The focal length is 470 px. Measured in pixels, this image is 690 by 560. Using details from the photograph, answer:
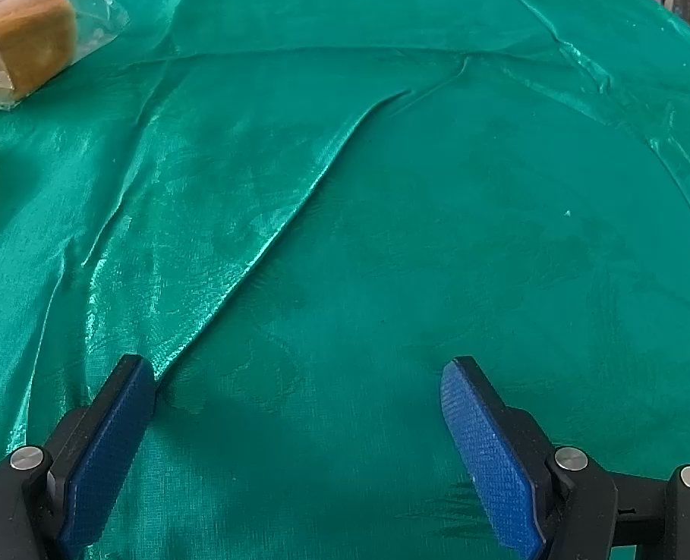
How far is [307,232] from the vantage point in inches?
5.76

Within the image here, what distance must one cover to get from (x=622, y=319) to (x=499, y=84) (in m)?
0.130

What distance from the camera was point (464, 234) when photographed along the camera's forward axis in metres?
0.151

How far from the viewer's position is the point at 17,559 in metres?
0.044

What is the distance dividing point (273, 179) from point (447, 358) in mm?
84

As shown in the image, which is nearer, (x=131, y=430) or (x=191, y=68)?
(x=131, y=430)

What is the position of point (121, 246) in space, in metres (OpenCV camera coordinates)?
(-0.072, -0.010, 0.138)

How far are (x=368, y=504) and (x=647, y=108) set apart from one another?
24.8 centimetres

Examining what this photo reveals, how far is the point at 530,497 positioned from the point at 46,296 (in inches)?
5.51

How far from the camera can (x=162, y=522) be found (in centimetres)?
9.5

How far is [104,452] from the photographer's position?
0.077 metres

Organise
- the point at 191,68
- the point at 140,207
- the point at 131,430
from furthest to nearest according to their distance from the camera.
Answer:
1. the point at 191,68
2. the point at 140,207
3. the point at 131,430

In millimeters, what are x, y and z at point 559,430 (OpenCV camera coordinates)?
(60, 42, 115)

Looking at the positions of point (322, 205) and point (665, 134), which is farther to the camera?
point (665, 134)

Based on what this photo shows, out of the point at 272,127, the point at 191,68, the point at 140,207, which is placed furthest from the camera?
the point at 191,68

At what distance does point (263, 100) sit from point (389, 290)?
4.06 inches

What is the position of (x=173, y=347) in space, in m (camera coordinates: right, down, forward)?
(-0.047, 0.019, 0.121)

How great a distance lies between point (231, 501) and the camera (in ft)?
0.329

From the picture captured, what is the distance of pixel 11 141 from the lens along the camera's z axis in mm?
164

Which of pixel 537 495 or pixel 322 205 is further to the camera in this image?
pixel 322 205

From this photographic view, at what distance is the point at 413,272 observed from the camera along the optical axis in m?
0.141

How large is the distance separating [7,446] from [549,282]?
170mm

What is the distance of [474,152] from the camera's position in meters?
0.174
